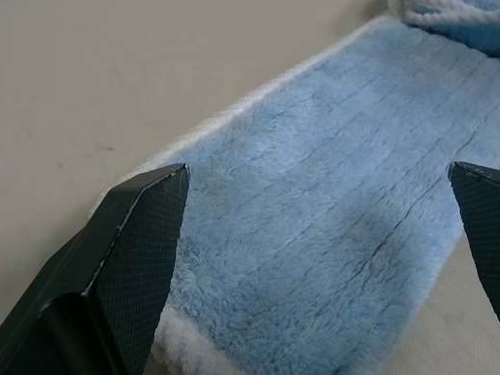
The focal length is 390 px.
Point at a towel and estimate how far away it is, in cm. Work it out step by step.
Location: (344, 182)
Opposite edges: (201, 129), (441, 265)
Apparent span = √((441 - 201)² + (265 - 129)²) = 276 px
True span ≈ 10.1 cm
Depth = focal length × true span / apparent span = 390 × 10.1 / 276 = 14.3 cm
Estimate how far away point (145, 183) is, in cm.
8.0
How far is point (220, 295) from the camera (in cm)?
10.6
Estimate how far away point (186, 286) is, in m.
0.106
